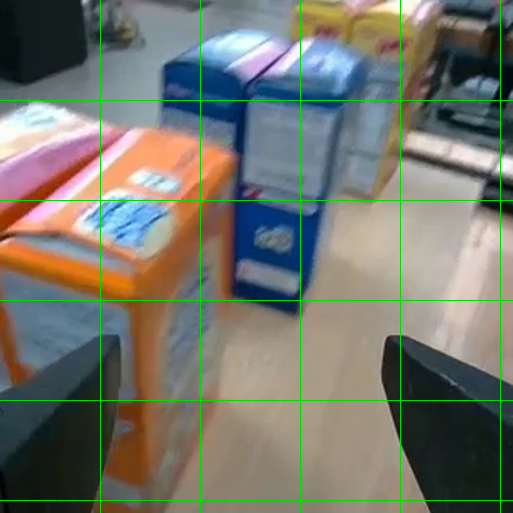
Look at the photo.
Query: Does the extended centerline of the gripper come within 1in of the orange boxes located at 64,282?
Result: no
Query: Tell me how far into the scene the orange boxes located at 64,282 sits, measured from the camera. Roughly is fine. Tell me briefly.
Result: 5in, roughly.
